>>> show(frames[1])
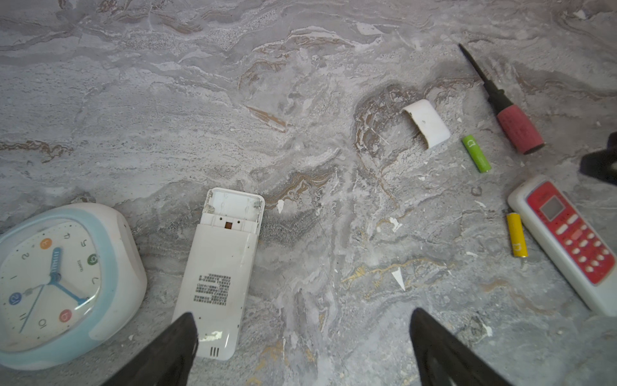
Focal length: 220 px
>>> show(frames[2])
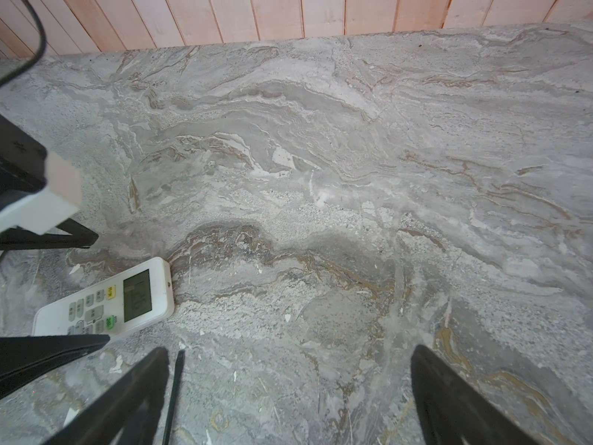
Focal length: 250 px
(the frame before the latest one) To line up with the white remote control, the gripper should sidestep right.
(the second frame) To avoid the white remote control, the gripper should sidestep right.
